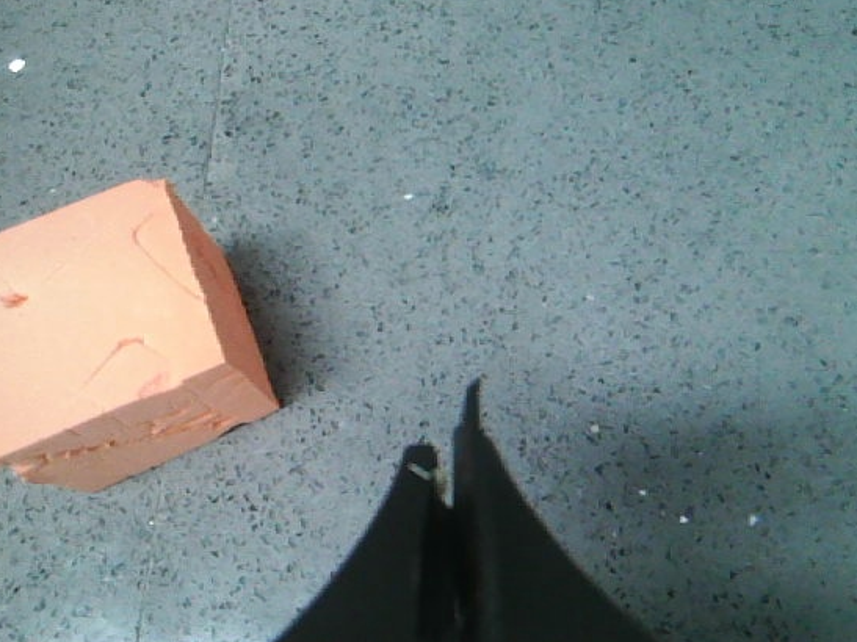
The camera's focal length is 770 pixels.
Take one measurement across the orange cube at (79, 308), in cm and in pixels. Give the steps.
Physical size ≈ 8.0 cm
Endpoints: (43, 217), (143, 470)
Apparent size = √((143 − 43)² + (470 − 217)²) = 272 px
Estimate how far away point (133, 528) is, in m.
0.236
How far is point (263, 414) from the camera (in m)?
0.243
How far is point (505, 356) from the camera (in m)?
0.251
